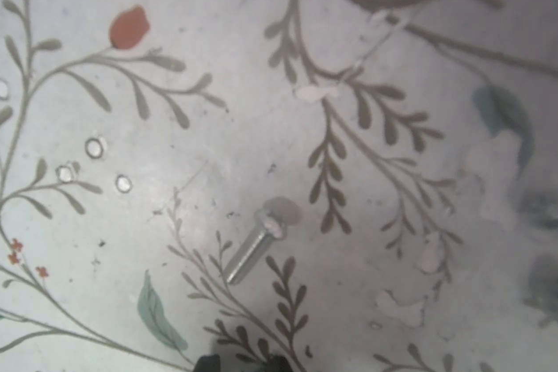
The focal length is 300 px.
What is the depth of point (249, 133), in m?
0.077
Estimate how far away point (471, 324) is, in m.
0.085
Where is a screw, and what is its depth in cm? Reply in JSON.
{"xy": [270, 230], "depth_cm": 8.4}
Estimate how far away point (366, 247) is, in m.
0.082
